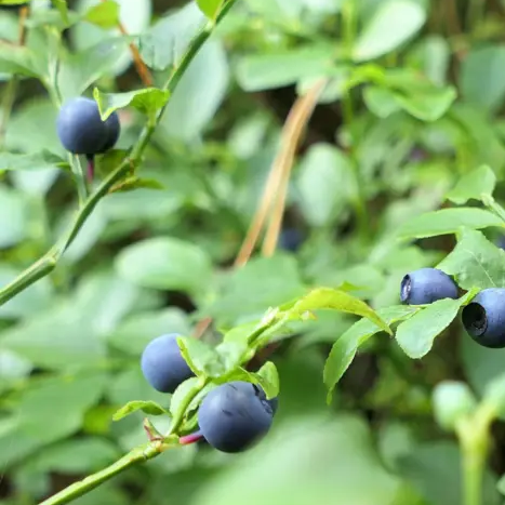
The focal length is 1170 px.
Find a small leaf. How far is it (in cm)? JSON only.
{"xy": [448, 222], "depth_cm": 15.4}
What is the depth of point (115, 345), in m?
0.210
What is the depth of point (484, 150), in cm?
23.0
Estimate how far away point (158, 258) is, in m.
0.225
